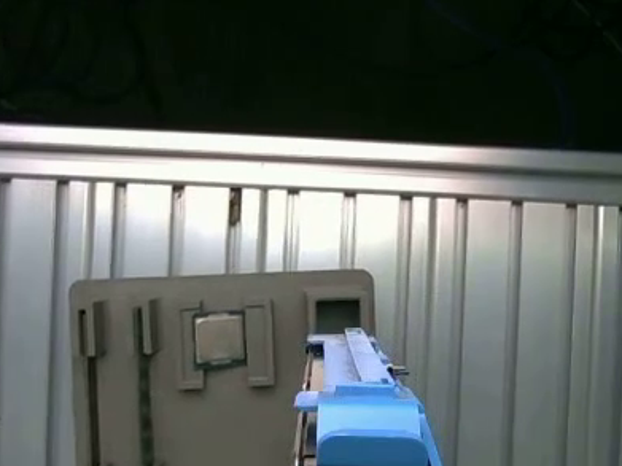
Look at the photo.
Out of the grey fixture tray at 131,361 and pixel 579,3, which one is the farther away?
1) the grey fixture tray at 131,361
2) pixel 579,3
2)
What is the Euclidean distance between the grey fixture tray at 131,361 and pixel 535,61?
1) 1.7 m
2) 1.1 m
2)
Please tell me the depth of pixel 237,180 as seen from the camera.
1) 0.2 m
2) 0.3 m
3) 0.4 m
3)
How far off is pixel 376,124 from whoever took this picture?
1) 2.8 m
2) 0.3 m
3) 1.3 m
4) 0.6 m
3)
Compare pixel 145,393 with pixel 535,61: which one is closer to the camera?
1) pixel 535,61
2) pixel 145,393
2)
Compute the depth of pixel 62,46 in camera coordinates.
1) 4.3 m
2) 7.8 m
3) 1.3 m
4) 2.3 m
3)
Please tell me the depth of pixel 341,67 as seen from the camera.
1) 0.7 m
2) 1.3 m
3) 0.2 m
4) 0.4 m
2)
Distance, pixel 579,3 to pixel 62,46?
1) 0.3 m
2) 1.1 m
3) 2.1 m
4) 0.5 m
2)
